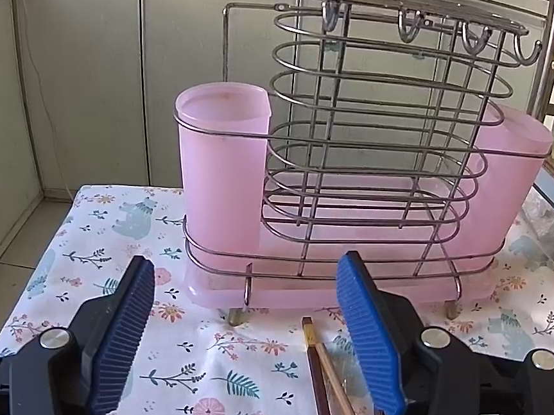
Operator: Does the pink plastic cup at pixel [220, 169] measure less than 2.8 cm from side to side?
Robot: No
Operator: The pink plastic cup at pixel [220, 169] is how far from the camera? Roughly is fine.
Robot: About 0.24 m
